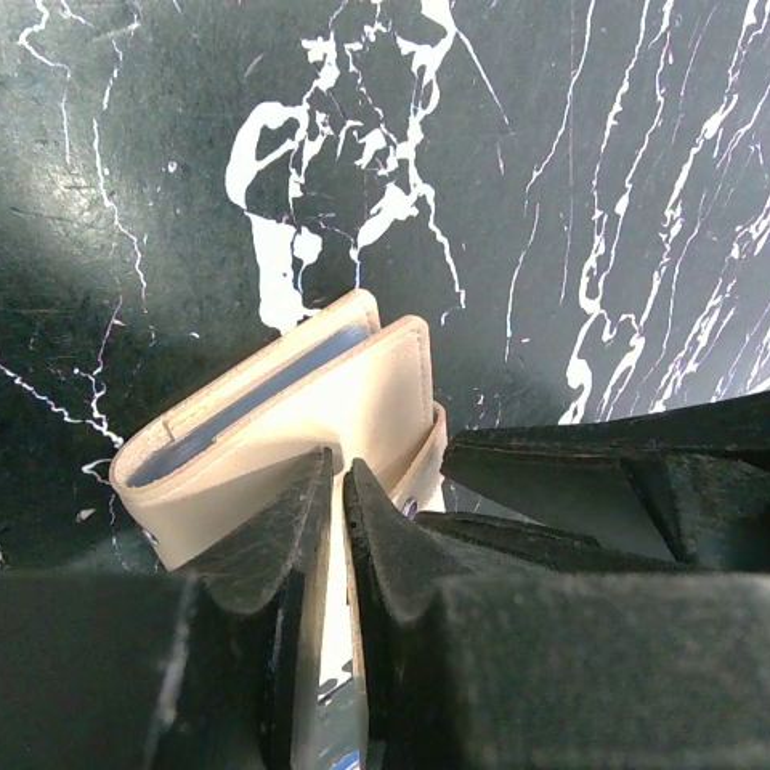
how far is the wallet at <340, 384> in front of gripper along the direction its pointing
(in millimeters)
7
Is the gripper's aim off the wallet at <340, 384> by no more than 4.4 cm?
Yes.
